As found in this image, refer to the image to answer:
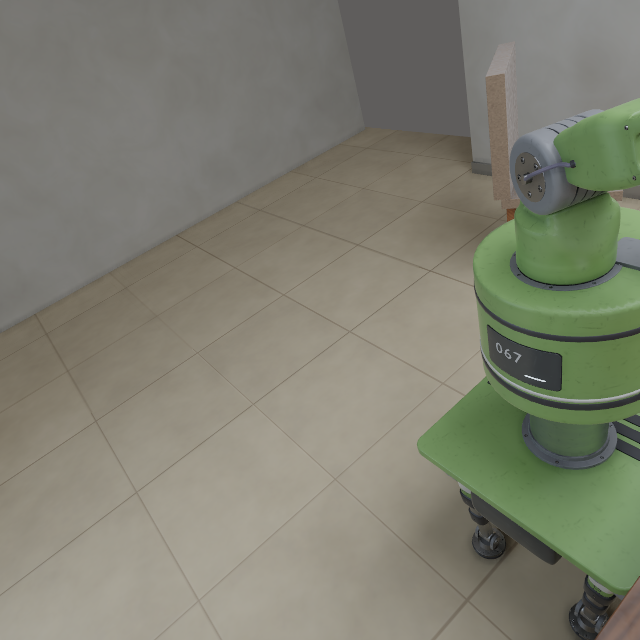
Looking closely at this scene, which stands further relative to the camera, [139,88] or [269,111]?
[269,111]

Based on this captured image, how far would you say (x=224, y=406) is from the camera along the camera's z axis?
91.70 inches

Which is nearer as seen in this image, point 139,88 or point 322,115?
point 139,88

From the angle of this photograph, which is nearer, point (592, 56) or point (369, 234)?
point (592, 56)

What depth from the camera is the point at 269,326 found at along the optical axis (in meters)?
2.733

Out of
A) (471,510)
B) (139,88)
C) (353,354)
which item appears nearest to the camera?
(471,510)

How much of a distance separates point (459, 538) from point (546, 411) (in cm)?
83.0

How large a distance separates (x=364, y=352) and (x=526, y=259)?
155.7 cm

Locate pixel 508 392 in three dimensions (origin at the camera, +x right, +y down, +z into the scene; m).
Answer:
(0.361, 0.139, 0.960)

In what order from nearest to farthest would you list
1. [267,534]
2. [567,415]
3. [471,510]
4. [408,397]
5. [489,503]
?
[567,415] → [489,503] → [471,510] → [267,534] → [408,397]

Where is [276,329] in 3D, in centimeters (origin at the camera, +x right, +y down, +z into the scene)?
(-23.4, 5.1, 269.4)

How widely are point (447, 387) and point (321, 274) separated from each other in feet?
3.987

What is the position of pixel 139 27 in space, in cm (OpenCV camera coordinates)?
(-123.5, -200.1, 343.1)

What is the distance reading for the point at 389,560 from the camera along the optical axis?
1569 mm

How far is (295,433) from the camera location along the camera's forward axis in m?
2.083

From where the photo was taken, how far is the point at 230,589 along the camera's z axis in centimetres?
163.5

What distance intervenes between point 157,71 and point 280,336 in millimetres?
2307

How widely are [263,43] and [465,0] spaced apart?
1739 mm

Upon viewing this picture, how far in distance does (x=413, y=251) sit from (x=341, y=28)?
2595 millimetres

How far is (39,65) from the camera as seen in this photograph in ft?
10.397

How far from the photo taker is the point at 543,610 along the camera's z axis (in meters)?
1.353

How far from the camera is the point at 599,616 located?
1245mm

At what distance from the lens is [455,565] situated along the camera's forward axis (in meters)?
1.504
